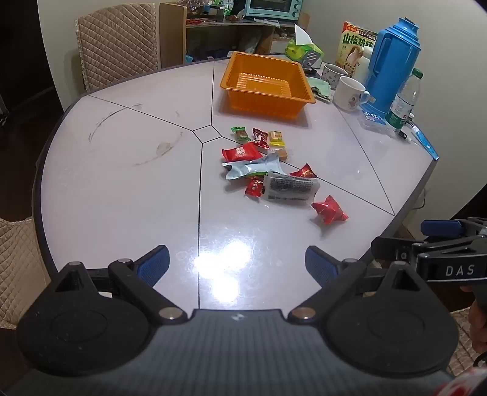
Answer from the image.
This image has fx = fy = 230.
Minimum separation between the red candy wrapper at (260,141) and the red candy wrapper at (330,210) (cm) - 14cm
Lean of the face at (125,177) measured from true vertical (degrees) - 90 degrees
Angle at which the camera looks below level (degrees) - 54 degrees
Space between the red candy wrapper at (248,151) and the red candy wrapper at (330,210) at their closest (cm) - 13cm
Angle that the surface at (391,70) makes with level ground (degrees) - 86 degrees
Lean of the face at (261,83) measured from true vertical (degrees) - 89 degrees
